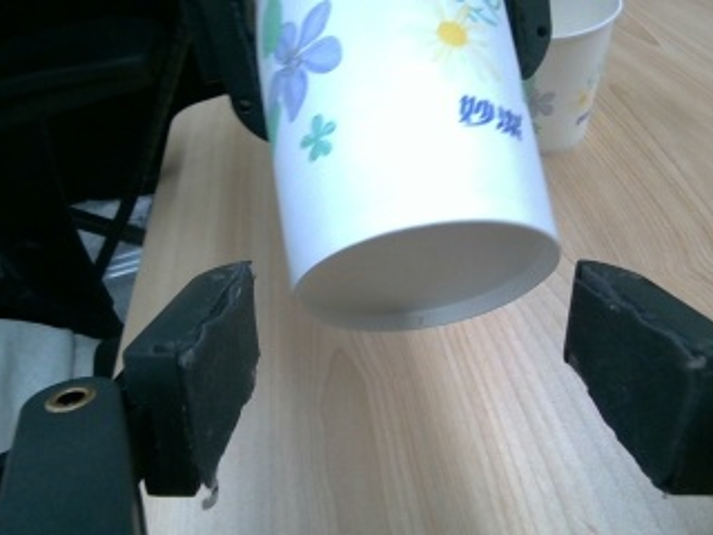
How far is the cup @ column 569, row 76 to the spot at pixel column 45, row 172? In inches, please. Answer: 15.0
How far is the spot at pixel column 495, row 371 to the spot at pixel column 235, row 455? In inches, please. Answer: 4.9
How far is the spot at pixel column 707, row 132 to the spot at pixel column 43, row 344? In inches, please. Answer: 17.6
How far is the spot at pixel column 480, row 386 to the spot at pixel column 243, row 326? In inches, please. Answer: 6.0
